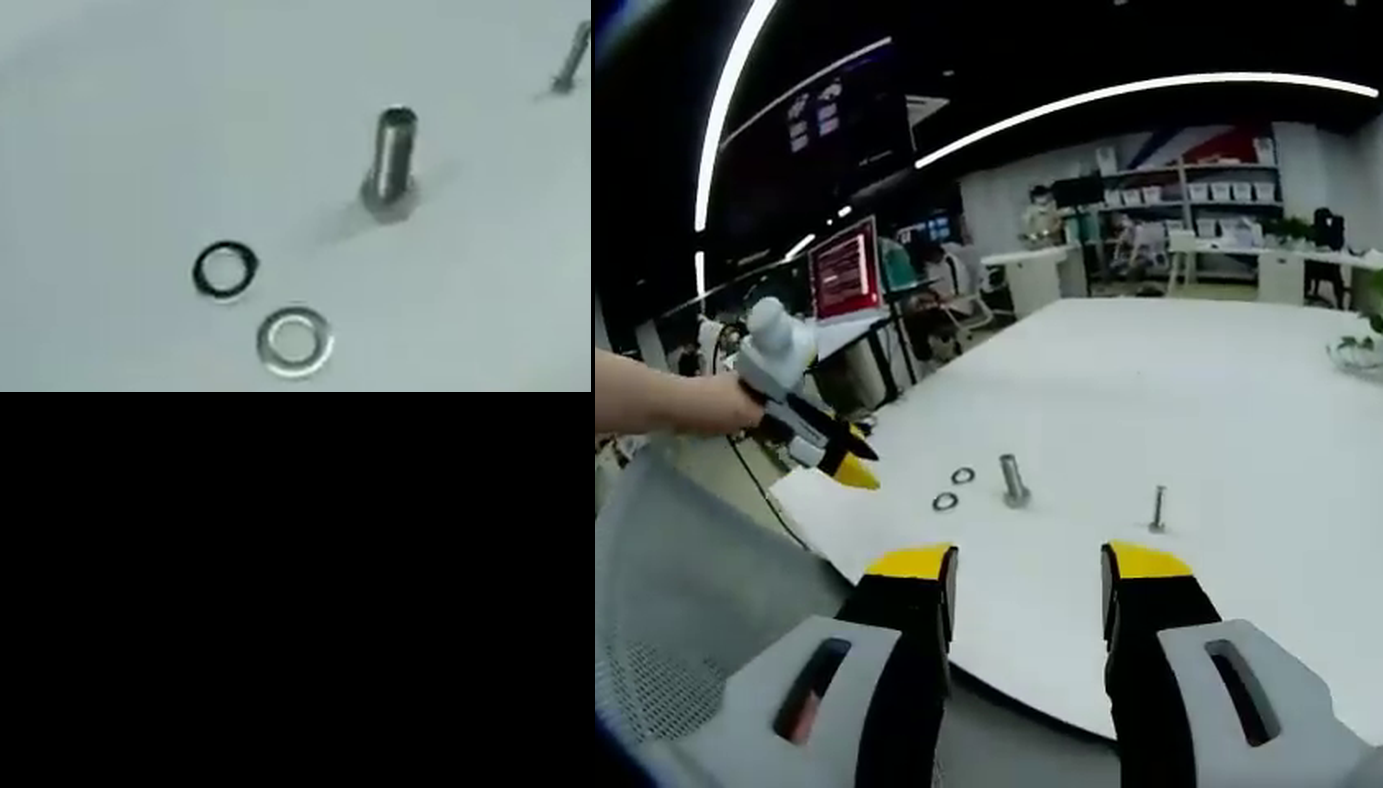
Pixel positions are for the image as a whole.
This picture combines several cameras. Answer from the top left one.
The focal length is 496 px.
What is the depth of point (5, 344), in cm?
22.1
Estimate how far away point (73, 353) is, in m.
0.223
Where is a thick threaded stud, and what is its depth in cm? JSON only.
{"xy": [386, 157], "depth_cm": 24.4}
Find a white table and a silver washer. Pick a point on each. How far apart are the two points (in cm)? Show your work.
White table: pixel (117, 52), depth ≈ 35.6 cm
Silver washer: pixel (293, 341), depth ≈ 23.5 cm
Difference across the image ≈ 25.0 cm
Depth difference = 35.6 − 23.5 = 12.1 cm
Distance = √(difference across the image² + depth difference²) = √(25.0² + 12.1²) = 27.8 cm
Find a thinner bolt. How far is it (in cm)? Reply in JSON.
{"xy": [573, 57], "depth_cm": 31.5}
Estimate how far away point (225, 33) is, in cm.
36.7
